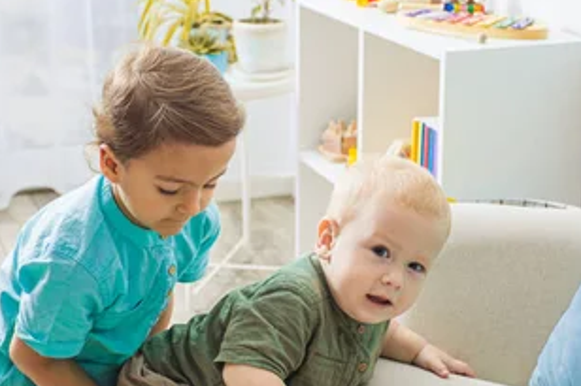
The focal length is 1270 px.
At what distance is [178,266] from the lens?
1.72 metres

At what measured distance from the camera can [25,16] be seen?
3.97m

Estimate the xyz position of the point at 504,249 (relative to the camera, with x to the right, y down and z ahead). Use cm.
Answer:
(32, 8, 190)

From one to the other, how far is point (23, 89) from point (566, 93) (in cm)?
206

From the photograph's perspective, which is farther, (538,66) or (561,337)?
(538,66)

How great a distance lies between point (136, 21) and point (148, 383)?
8.41 feet

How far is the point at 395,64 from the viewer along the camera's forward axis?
2897 mm

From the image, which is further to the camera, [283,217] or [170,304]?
[283,217]

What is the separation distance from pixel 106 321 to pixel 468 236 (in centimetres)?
60

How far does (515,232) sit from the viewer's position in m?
1.91

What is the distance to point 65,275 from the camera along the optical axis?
1.50m

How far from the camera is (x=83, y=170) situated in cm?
418

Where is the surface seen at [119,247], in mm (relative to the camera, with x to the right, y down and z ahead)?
(-209, 67, 1561)

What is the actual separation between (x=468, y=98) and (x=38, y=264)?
1185 millimetres

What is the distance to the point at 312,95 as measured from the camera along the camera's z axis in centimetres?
325

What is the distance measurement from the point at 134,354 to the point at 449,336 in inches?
19.9

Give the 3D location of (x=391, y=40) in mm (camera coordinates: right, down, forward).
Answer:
(215, -326, 2720)

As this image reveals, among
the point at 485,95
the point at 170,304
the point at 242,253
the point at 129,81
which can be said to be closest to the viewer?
the point at 129,81

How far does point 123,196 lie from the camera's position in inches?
61.0

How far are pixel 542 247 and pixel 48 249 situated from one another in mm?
764

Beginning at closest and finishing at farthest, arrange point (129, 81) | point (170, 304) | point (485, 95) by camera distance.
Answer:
point (129, 81) → point (170, 304) → point (485, 95)

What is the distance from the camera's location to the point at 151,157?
150 centimetres

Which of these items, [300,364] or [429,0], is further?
[429,0]
